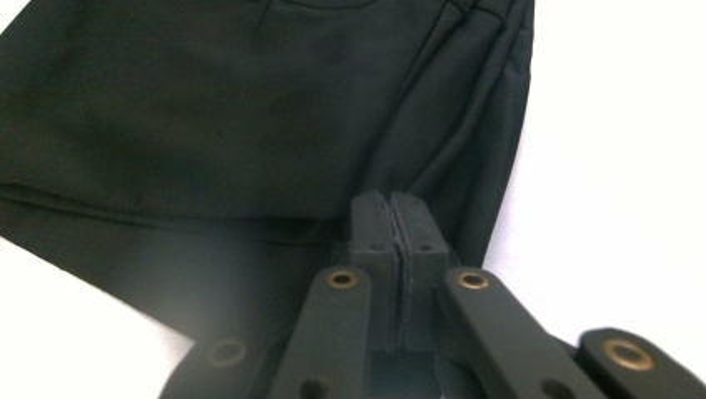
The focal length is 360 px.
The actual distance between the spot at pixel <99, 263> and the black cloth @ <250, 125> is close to nine centimetres.
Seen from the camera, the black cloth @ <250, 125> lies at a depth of eighteen centimetres.
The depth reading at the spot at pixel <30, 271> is fourteen centimetres.
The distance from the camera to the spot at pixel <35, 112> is eighteen centimetres.
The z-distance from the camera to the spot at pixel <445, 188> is seventeen centimetres.
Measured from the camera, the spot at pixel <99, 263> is fourteen centimetres away.
